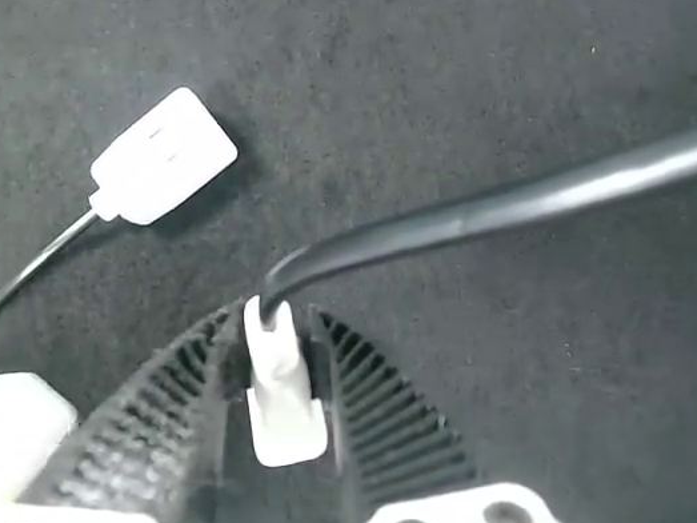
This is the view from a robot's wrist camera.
Does the held plug at (283, 406) fall at a range of less than 0.052 metres from the camera? Answer: no
What depth would a depth sensor at the camera report for the spot at (476, 130) in metres? Answer: 0.226 metres
What's the z-distance of the spot at (307, 198) from the camera in metres? Answer: 0.231 metres
The spot at (264, 407) or the spot at (524, 411), which one's closer? Answer: the spot at (264, 407)
What's the camera's distance to the spot at (295, 70) in metres? Answer: 0.236 metres
Guess how far the spot at (620, 495) is from the lens. (in metres) Answer: 0.209 metres
